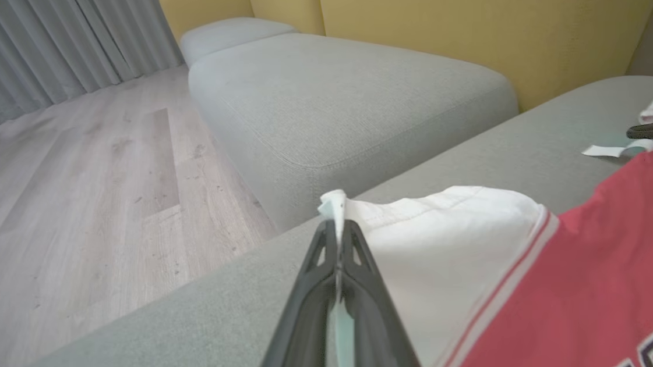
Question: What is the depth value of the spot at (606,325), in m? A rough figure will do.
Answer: 0.15 m

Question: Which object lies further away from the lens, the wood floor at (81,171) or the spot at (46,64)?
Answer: The spot at (46,64)

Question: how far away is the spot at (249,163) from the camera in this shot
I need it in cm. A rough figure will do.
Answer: 65 cm

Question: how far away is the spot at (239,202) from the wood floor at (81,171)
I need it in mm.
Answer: 990 mm

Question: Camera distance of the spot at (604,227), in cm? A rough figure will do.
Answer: 20 cm

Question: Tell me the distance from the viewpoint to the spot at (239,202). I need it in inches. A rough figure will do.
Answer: 38 in

